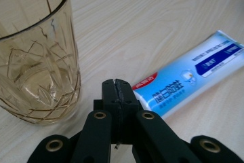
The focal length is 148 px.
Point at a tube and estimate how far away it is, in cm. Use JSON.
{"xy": [191, 71], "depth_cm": 15.2}
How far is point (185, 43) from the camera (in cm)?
19.9
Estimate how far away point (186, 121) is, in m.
0.141
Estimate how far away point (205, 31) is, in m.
0.214
